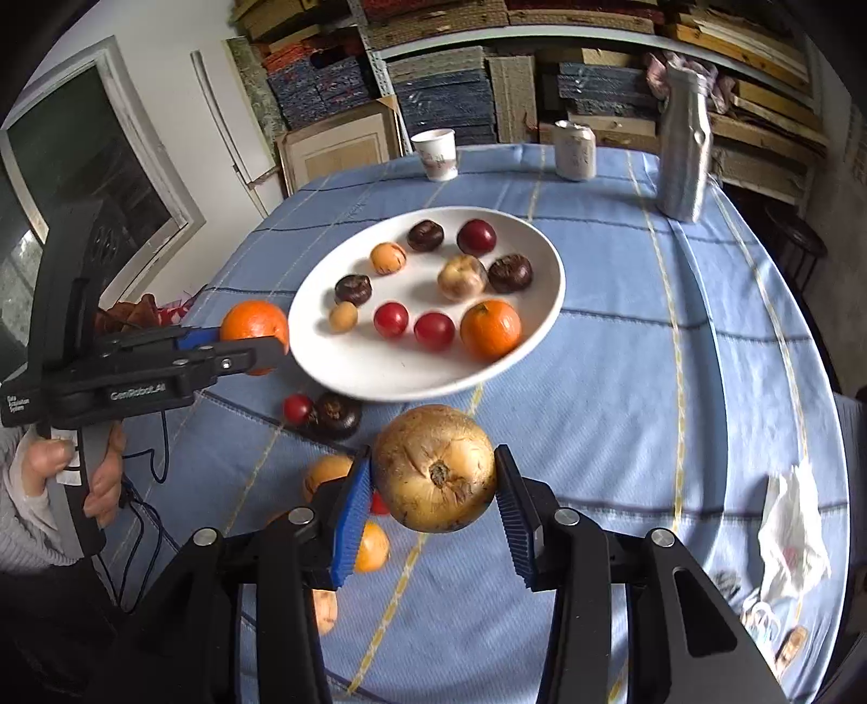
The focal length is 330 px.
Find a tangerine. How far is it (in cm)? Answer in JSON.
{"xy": [492, 324], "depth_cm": 22.3}
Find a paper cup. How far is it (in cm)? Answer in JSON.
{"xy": [434, 145], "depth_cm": 44.6}
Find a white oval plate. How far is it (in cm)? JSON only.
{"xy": [362, 365], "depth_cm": 27.7}
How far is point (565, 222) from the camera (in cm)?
35.7
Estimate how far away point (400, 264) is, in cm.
33.6
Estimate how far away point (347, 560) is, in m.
0.075
